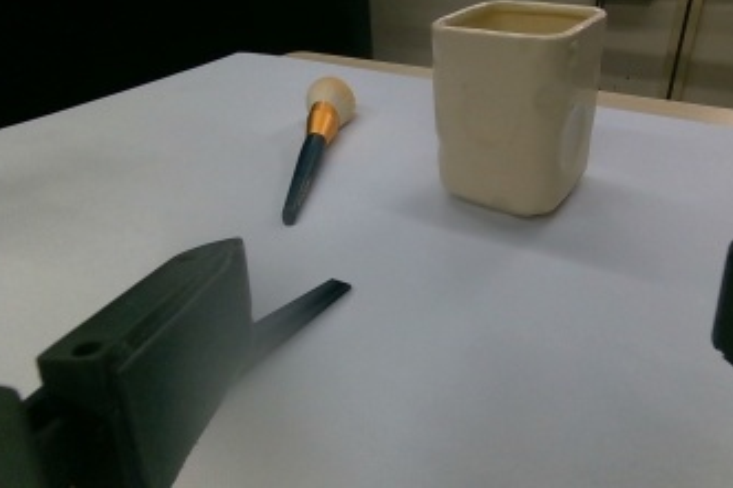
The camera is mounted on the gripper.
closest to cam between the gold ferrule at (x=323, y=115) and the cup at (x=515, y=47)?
The cup

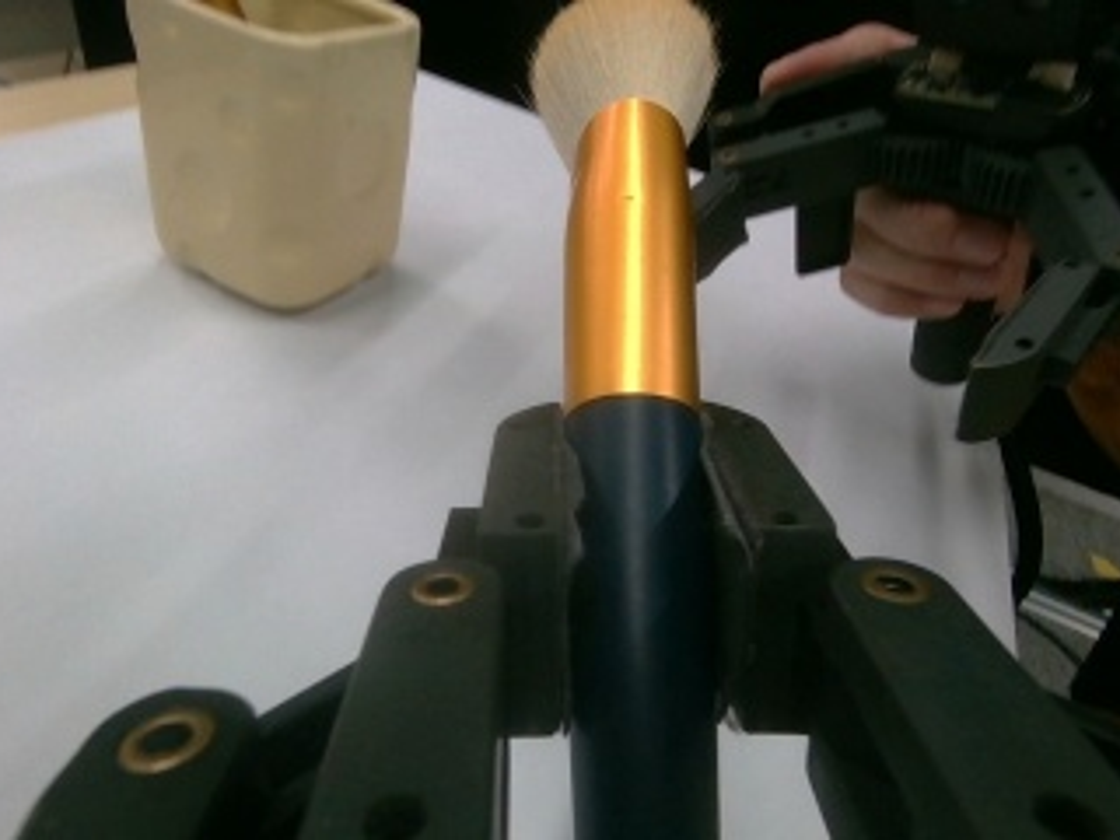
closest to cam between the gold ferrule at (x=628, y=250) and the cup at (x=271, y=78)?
The gold ferrule

